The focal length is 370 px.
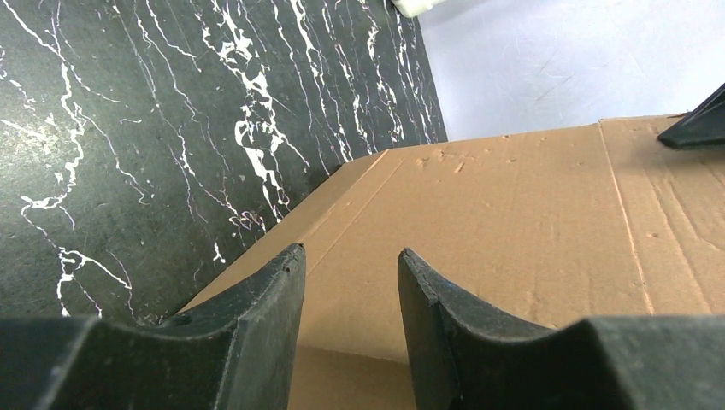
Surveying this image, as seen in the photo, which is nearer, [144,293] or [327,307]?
[327,307]

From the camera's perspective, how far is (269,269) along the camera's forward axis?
0.369ft

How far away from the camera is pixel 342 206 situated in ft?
0.972

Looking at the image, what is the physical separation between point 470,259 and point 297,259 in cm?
9.1

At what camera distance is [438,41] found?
0.720 metres

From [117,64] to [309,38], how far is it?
0.217m

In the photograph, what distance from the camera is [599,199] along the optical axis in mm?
190

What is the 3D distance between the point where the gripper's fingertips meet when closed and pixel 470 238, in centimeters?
7.9

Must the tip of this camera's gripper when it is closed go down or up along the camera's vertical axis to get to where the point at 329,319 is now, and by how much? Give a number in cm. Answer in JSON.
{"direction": "down", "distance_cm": 3.3}

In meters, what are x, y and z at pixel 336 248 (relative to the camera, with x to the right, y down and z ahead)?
(-0.012, 0.025, 0.233)

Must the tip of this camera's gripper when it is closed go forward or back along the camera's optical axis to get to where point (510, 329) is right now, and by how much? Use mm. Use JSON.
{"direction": "back", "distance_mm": 81}

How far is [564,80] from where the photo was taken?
653mm

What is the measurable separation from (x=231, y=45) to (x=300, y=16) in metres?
0.117

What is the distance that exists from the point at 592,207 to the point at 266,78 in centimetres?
26.8

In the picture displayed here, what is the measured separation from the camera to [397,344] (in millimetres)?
144

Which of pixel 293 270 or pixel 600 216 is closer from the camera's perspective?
pixel 293 270

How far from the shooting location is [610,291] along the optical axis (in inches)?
5.33

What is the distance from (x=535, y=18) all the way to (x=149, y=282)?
71.2 centimetres

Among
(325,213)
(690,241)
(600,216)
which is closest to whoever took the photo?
(690,241)

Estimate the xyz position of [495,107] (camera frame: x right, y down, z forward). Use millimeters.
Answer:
(273, -198, 720)

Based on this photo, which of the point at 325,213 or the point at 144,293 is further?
the point at 325,213

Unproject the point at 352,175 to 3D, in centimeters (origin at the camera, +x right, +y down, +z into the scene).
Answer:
(-0.3, -3.2, 36.3)

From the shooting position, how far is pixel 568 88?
655mm

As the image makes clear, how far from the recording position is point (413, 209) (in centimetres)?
24.9

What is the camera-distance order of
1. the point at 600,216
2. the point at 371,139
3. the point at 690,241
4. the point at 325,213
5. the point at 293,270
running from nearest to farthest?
1. the point at 293,270
2. the point at 690,241
3. the point at 600,216
4. the point at 325,213
5. the point at 371,139

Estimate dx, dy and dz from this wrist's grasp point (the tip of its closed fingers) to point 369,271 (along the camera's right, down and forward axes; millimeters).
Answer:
(10, 16, 48)

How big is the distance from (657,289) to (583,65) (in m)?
0.642
